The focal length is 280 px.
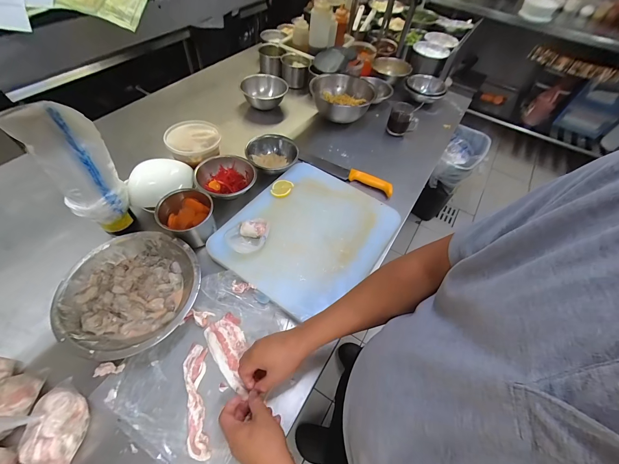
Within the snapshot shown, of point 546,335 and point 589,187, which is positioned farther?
point 589,187

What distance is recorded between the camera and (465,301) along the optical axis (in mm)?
289

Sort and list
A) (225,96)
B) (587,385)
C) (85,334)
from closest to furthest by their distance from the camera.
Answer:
(587,385), (85,334), (225,96)

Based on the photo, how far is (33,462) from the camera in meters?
0.391

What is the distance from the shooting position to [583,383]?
16.7 cm

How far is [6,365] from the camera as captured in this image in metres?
0.483

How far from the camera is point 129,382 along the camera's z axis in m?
0.494

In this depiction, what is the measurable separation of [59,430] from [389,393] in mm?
483

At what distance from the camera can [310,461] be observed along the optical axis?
1109 mm

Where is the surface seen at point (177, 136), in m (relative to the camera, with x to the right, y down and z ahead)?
(-0.365, -0.265, 0.768)

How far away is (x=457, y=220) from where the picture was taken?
2034 millimetres

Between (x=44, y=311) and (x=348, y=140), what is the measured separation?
3.040 feet

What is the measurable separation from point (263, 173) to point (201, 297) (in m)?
0.394

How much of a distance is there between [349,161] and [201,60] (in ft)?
6.793

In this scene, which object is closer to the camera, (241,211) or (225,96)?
(241,211)

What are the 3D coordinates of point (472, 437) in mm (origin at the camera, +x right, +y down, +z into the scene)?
(122, 154, 208)

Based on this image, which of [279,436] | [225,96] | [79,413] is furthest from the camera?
[225,96]

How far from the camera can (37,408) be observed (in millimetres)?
429

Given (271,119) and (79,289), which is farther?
(271,119)

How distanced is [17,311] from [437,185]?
186.8 cm

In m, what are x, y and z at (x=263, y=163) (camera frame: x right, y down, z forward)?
(-0.139, -0.209, 0.842)

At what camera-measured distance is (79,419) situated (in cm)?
43.8

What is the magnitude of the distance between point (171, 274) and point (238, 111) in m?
0.703
